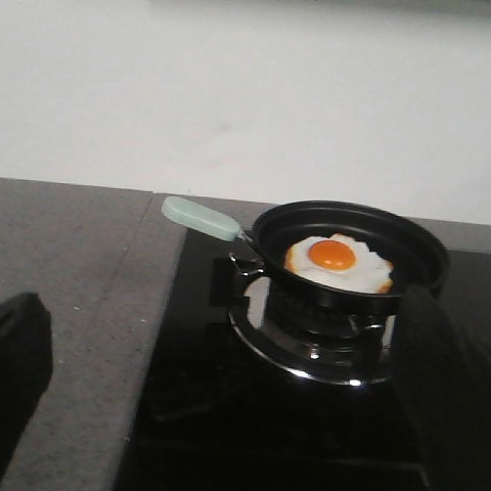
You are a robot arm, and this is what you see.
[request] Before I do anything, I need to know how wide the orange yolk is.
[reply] 0.037m
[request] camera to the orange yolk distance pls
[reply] 0.423m
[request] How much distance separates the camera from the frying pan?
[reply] 0.449m
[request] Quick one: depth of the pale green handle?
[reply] 0.385m
